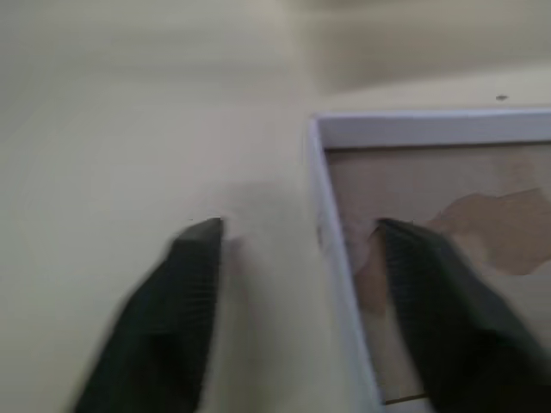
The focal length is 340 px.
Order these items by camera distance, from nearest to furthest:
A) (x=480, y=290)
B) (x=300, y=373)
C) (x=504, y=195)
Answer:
(x=480, y=290) < (x=300, y=373) < (x=504, y=195)

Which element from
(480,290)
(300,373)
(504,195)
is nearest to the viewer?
(480,290)

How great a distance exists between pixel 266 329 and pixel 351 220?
0.148ft

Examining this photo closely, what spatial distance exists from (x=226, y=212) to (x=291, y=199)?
0.072ft

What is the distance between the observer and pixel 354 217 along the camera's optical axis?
0.377 feet

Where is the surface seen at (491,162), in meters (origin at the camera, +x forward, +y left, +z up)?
(0.129, -0.084, 0.017)

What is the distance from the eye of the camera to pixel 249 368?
9.0cm

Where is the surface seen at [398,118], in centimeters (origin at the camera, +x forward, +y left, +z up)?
(11.5, -4.3, 3.0)

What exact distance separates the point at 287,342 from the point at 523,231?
93mm

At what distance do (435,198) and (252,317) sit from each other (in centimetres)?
7.5

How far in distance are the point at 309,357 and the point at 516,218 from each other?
3.56 inches

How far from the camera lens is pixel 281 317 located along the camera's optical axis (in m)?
0.097

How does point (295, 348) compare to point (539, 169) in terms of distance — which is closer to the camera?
point (295, 348)

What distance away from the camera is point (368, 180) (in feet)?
0.394

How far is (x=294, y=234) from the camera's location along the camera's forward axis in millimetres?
110

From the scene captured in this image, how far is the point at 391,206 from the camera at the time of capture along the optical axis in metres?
0.117

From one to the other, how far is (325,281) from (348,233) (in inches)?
0.77

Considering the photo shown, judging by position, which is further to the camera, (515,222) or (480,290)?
(515,222)

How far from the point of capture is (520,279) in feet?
0.365

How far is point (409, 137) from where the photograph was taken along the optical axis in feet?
0.400

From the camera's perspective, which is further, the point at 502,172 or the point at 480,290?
the point at 502,172

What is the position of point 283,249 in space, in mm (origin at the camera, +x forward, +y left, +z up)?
(107, -4, -14)

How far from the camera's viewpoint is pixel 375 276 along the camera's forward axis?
10.6cm
